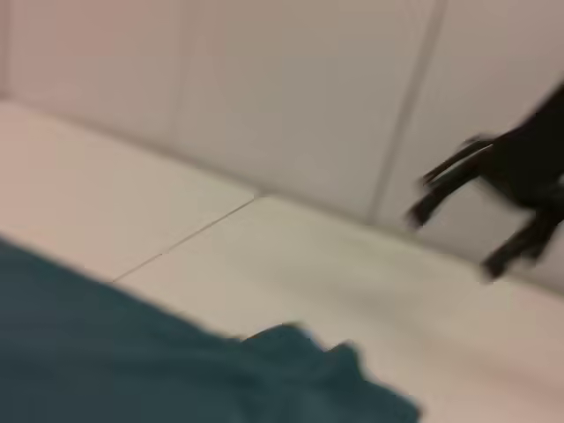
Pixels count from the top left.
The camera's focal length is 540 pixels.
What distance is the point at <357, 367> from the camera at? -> 482 mm
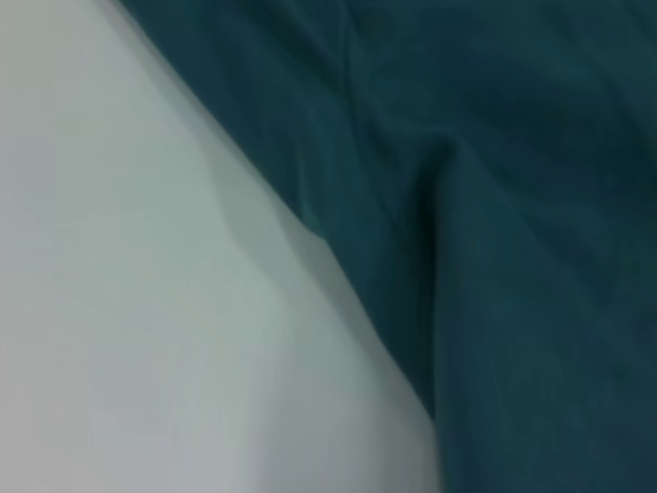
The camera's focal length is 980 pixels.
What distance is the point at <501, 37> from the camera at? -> 281 mm
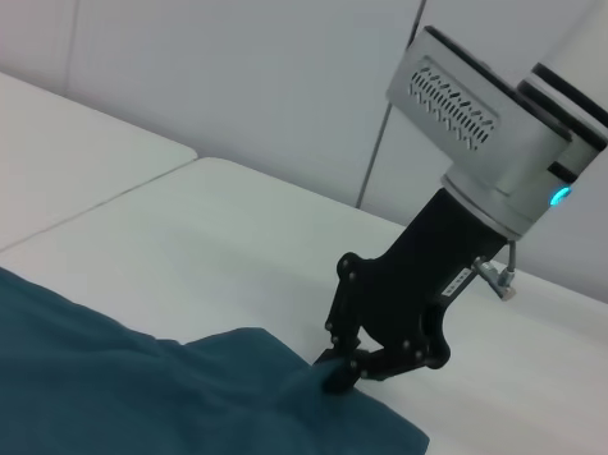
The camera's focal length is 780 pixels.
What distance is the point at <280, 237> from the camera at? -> 715 mm
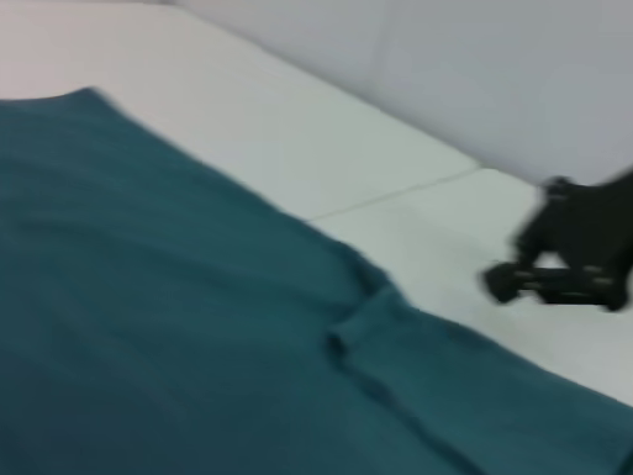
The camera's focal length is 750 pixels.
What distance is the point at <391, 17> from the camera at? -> 960 mm
